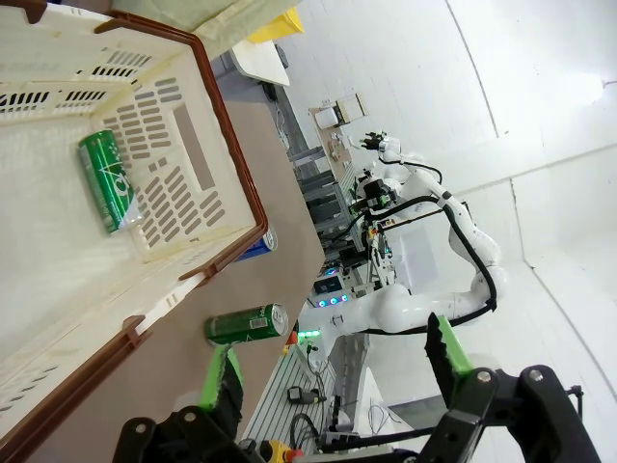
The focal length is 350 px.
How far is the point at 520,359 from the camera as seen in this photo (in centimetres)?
279.9

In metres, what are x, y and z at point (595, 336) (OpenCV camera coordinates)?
(2.747, 0.945, 2.442)

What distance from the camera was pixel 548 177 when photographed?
365.2 centimetres

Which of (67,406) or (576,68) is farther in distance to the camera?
(576,68)

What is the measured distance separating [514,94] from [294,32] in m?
3.46

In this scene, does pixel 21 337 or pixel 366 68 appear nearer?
pixel 21 337

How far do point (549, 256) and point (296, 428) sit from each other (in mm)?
4406

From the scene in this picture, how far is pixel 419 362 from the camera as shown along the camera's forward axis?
3555 millimetres

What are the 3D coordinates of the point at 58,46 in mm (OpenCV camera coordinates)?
(-214, -163, 210)

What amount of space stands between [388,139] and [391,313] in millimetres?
2083

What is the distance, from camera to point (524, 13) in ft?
9.59

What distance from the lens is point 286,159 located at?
1160 millimetres

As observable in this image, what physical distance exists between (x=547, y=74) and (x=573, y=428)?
4603 mm

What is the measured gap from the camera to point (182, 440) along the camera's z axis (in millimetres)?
87

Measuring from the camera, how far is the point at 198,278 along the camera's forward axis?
10.61 inches

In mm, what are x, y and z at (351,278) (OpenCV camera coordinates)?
(404, 388, 3308)

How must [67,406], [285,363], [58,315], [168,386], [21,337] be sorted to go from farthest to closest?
[285,363] > [168,386] > [58,315] > [21,337] > [67,406]

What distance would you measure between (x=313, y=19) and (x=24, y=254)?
445.1cm

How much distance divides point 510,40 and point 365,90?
193.4 centimetres

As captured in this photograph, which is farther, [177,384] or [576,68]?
[576,68]

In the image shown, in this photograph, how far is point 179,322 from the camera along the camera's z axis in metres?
0.50

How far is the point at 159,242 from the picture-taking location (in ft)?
1.46

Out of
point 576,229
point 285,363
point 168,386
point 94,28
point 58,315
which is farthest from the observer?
point 576,229
